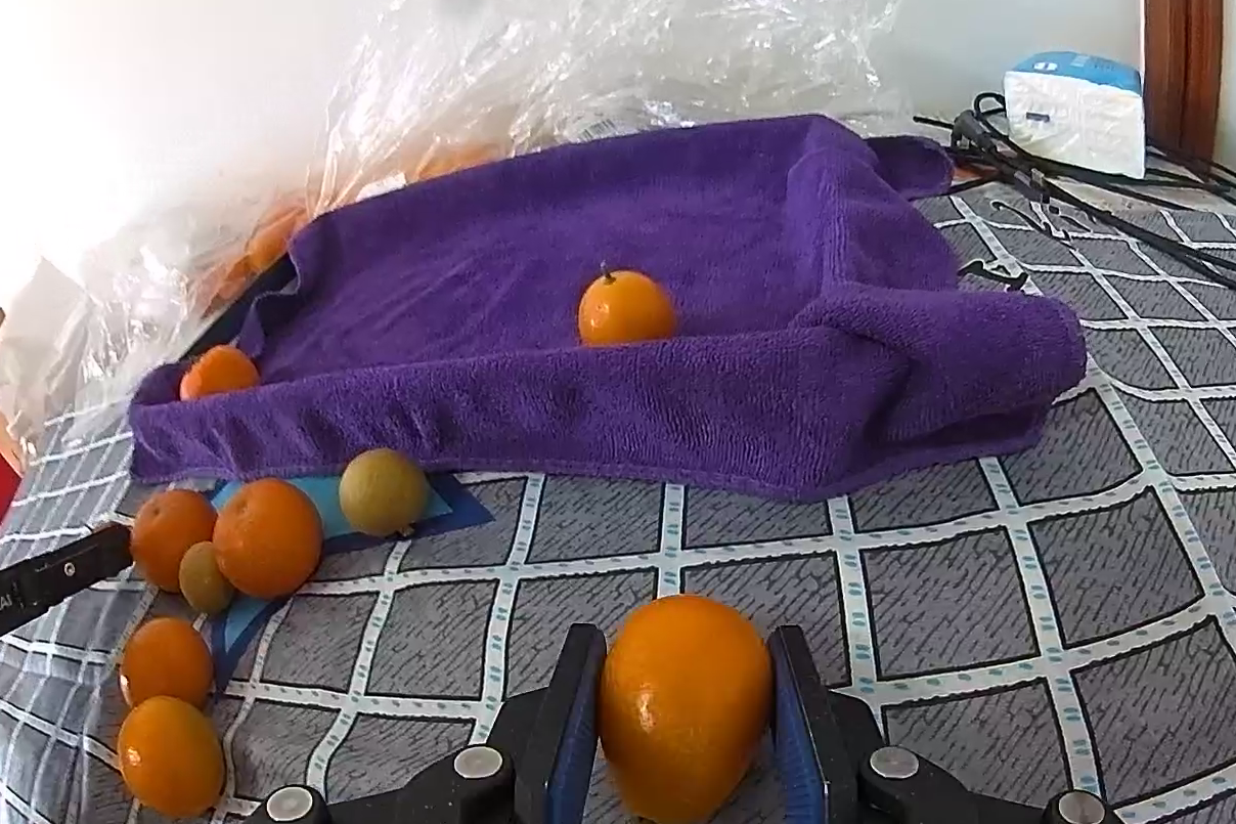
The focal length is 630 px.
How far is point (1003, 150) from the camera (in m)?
0.307
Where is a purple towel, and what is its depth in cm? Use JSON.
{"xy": [829, 356], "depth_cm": 14.2}
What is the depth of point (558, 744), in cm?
8.1
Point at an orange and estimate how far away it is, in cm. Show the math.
Location: (687, 684)
Edges: (599, 682), (760, 736)
Size in the image = sqrt((760 - 599)^2 + (736 - 682)^2) = 170 px
Real size: about 2.8 cm
Distance = focal length * real size / size in the image = 630 * 2.8 / 170 = 10.4 cm
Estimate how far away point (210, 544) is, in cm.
17.0
